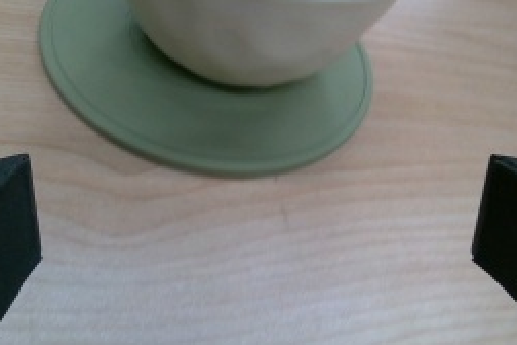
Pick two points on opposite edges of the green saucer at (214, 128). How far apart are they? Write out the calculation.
Physical span ≈ 14.3 cm
Edges: (40, 27), (350, 136)
Span in the image = √((350 − 40)² + (136 − 27)²) = 329 px
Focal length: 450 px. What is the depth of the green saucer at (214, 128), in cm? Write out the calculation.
Depth = focal length × physical span / span in the image = 450 × 14.3 / 329 = 19.6 cm
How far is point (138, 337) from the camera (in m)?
0.130
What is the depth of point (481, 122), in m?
0.221
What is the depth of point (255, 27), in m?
0.145
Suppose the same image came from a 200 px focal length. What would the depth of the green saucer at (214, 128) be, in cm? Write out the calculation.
Depth = focal length × physical span / span in the image = 200 × 14.3 / 329 = 8.7 cm
